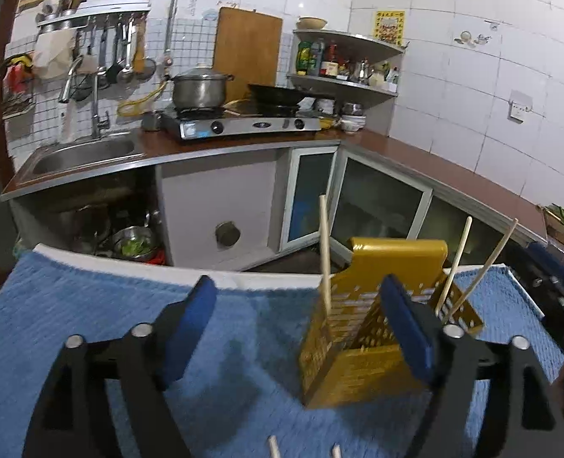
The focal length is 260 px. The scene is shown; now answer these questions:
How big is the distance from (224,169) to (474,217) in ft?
3.463

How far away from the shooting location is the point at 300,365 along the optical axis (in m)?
0.261

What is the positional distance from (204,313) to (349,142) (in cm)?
130.6

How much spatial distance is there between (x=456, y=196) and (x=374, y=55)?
117.9 centimetres

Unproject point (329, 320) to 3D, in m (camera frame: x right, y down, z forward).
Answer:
(0.035, 0.069, 0.184)

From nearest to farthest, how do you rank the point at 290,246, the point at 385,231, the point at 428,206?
the point at 428,206
the point at 385,231
the point at 290,246

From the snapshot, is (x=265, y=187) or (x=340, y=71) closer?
(x=265, y=187)

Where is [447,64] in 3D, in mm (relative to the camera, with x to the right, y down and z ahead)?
(999, -988, 1101)

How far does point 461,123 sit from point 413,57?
54.5 centimetres

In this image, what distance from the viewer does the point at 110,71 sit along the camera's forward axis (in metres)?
0.817

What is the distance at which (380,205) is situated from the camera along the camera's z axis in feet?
4.012

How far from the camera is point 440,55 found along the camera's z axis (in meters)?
1.112

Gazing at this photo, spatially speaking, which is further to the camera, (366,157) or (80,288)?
(366,157)

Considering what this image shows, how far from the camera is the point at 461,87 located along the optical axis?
109.3 cm

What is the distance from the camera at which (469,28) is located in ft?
2.863

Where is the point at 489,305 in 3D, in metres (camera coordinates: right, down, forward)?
(0.387, 0.153, 0.359)

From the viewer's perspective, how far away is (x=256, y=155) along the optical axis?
110.1cm

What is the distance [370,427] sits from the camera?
0.204 m

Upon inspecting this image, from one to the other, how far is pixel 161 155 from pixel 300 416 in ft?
2.738

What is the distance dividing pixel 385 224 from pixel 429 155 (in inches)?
21.78

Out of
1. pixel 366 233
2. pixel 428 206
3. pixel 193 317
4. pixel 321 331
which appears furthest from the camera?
pixel 366 233

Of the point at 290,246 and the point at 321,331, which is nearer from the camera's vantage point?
the point at 321,331

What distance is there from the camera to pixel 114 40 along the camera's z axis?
2.565 ft
